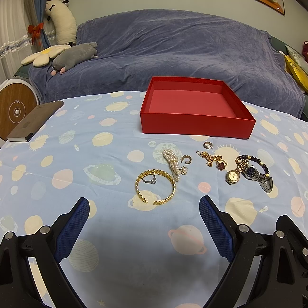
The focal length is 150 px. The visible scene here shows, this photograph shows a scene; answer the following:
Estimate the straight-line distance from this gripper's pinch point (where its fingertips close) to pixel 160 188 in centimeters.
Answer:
8.6

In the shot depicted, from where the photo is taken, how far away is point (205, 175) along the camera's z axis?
8.87 inches

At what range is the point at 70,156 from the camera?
0.858ft

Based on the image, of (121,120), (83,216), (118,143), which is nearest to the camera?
(83,216)

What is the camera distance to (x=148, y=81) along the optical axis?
79.8 centimetres

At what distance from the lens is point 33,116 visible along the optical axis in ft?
1.25

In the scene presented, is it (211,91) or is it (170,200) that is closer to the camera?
(170,200)

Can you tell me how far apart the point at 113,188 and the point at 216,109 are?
328 millimetres

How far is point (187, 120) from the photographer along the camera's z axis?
0.27 metres

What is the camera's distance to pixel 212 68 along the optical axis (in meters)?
0.73

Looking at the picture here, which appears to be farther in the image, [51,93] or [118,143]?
[51,93]

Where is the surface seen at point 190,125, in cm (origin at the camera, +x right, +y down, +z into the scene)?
(7.0, -5.5, 27.5)

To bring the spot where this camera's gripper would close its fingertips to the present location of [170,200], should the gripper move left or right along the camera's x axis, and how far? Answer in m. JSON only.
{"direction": "right", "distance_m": 0.032}

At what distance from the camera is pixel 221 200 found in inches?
7.61

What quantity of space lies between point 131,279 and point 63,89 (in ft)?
3.76

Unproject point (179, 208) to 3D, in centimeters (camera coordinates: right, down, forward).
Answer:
(3.5, 7.4, 18.9)

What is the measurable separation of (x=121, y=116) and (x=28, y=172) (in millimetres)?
262

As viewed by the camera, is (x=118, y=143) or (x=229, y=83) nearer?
(x=118, y=143)

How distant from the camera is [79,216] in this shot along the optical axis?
0.09 meters

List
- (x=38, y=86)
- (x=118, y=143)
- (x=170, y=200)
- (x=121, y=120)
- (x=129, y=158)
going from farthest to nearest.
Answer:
(x=38, y=86)
(x=121, y=120)
(x=118, y=143)
(x=129, y=158)
(x=170, y=200)

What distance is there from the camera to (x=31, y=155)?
26.8cm

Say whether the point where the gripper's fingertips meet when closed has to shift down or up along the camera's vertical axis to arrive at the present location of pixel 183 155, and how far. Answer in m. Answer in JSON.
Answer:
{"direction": "up", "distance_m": 0.036}

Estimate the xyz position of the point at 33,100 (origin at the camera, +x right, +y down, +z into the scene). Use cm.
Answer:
(-94.4, -44.0, 82.1)

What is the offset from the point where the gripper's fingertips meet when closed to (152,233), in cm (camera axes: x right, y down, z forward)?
(0.7, 6.1, 3.6)

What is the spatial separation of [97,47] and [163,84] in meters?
1.18

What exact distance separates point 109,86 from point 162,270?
3.125 feet

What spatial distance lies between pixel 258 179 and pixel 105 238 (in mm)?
262
